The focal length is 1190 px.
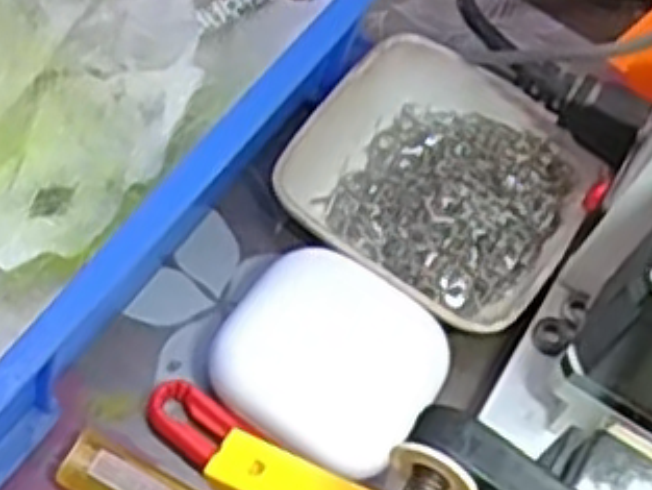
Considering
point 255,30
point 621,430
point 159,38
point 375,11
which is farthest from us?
point 375,11

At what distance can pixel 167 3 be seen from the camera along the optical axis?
0.384 meters

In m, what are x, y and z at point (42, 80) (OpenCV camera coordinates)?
(-0.093, -0.054, 0.382)

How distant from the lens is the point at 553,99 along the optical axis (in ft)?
1.347

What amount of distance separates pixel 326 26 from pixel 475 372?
127 millimetres

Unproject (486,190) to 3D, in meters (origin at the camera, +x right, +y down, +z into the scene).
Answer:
(0.056, -0.019, 0.425)

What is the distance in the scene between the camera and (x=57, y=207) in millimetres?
384

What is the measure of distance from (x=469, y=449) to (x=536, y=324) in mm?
154

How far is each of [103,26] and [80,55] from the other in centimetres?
1.3

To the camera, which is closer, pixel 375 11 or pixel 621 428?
pixel 621 428

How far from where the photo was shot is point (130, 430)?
0.376 m

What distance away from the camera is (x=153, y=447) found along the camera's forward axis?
1.238ft

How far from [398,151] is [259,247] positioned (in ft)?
0.220

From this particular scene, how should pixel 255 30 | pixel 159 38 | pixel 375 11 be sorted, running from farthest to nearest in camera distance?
pixel 375 11
pixel 255 30
pixel 159 38

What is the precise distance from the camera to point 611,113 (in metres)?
0.404

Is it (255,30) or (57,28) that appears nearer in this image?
(57,28)

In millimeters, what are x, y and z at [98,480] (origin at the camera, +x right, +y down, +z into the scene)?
(-69, 72, 360)

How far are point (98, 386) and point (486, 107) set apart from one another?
0.583ft

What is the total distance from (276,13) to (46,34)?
0.093m

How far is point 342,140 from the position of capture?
43.6 cm

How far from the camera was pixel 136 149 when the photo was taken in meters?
0.377

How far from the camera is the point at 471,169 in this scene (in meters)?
0.429

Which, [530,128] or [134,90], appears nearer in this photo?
[134,90]
